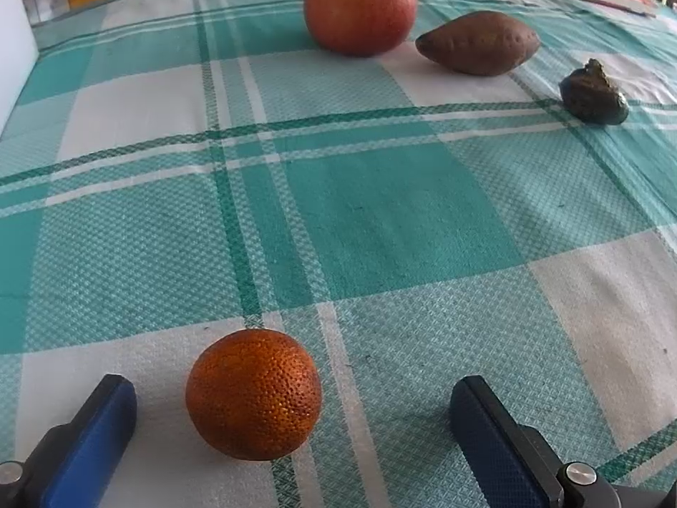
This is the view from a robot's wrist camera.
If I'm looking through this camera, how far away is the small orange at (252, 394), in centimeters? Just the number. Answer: 9.1
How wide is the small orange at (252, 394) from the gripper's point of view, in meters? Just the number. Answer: 0.031
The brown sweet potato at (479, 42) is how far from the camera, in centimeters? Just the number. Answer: 20.4
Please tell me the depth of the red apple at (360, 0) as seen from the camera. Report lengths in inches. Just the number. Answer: 8.2
